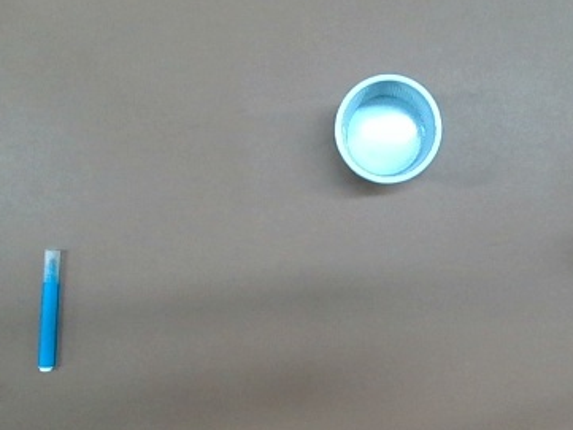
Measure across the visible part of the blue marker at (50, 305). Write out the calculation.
Physical span ≈ 13.1 cm
Endpoints: (47, 372), (53, 250)
Apparent span = √((53 − 47)² + (372 − 250)²) = 122 px
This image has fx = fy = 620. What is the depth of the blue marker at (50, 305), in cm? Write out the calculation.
Distance = focal length × physical span / apparent span = 620 × 13.1 / 122 = 66.6 cm
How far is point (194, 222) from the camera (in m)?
0.631
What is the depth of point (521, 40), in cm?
59.1
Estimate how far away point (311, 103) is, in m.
0.607
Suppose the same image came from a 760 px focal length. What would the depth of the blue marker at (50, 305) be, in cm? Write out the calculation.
Distance = focal length × physical span / apparent span = 760 × 13.1 / 122 = 81.6 cm
